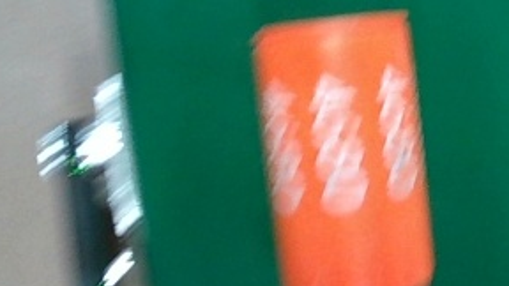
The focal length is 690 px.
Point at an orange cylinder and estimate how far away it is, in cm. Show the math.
Pixel: (336, 76)
Opposite edges: (269, 177), (424, 159)
Size in the image = √((424 − 269)² + (177 − 159)²) = 156 px
Real size ≈ 4.5 cm
Distance from the camera = focal length × real size / size in the image = 690 × 4.5 / 156 = 19.9 cm
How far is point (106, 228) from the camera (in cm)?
23.7
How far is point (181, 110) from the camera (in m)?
0.222
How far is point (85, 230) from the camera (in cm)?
23.7
